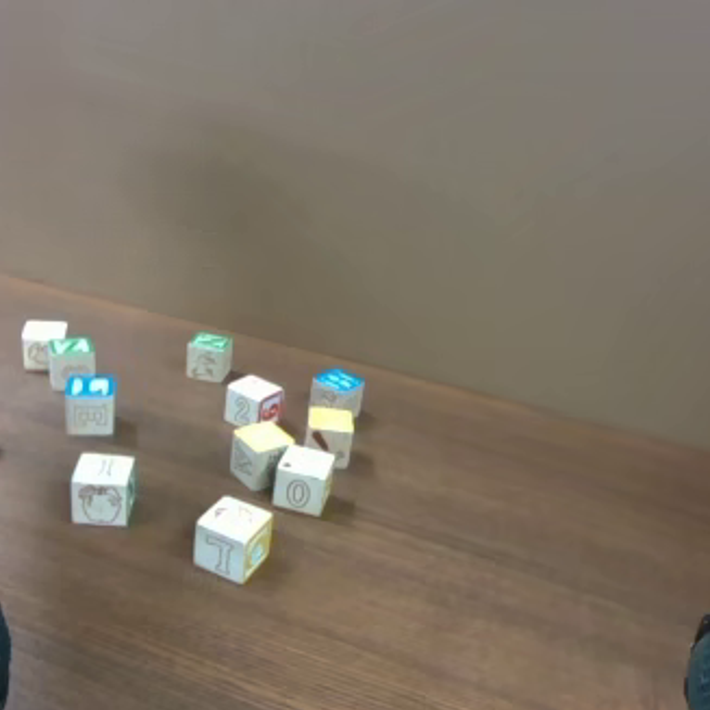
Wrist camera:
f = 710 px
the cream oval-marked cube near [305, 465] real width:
3.4 centimetres.
